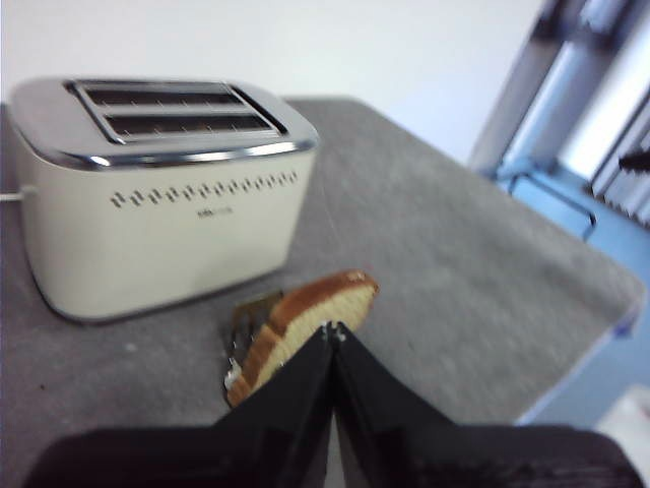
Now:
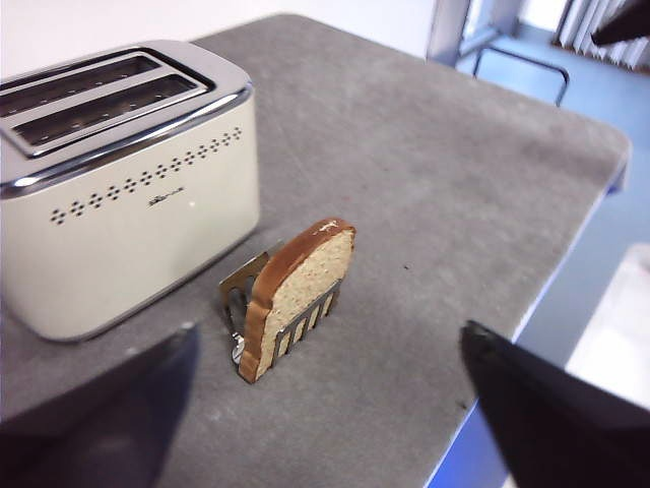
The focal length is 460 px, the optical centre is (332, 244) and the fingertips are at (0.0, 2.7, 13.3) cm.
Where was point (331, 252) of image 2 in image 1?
[351, 301]
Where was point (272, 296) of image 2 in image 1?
[288, 323]
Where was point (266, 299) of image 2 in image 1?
[281, 324]
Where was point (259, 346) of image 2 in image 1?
[257, 372]
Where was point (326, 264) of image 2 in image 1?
[343, 312]
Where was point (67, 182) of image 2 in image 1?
[136, 172]
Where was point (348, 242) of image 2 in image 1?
[368, 298]
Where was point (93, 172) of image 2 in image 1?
[161, 171]
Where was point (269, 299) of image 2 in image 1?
[284, 325]
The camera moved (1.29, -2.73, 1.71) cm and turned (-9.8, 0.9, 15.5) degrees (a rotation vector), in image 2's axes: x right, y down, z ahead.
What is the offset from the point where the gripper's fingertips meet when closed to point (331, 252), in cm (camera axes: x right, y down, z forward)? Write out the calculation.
Same point in image 1: (351, 301)
Lens distortion: small
Corrected for the turn = (351, 301) rotated by (9.8, -0.9, -15.5) degrees = (348, 217)
Shift in y = 217 − 252 = -35 px
Pixels from centre = 217 − 244 = -27 px
Depth = (focal length × move down − pixels from centre × move ahead) ÷ shift = (460 × (-2.73) − (-27) × 1.71) ÷ (-35) = (-1255.8 − (-46.17)) ÷ (-35) = -1209.63 ÷ (-35) = 34.6 cm
Right of the camera = (x − centre x) × depth ÷ focal length = (331 − 332) × 34.6 ÷ 460 = -0.1 cm
Down from the camera = (y − centre y) × depth ÷ focal length = (252 − 244) × 34.6 ÷ 460 = 0.6 cm
From the fingertips = (right, down, depth) − fingertips = (-0.1, 0.6, 34.6) − (0.0, 2.7, 13.3) = (-0.1, -2.1, 21.3) cm
Between the fingers? no
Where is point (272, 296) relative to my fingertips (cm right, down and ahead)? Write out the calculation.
Same point in image 1: (288, 323)
Lens distortion: small
Corrected for the turn = (288, 323) rotated by (9.8, -0.9, -15.5) degrees = (293, 254)
Shift in y = 254 − 296 = -42 px
Pixels from centre = 254 − 244 = 10 px
Depth = (focal length × move down − pixels from centre × move ahead) ÷ shift = (460 × (-2.73) − 10 × 1.71) ÷ (-42) = (-1255.8 − 17.1) ÷ (-42) = -1272.9 ÷ (-42) = 30.3 cm
Right of the camera = (x − centre x) × depth ÷ focal length = (272 − 332) × 30.3 ÷ 460 = -4.0 cm
Down from the camera = (y − centre y) × depth ÷ focal length = (296 − 244) × 30.3 ÷ 460 = 3.4 cm
From the fingertips = (right, down, depth) − fingertips = (-4.0, 3.4, 30.3) − (0.0, 2.7, 13.3) = (-4.0, 0.7, 17.0) cm
Between the fingers? no
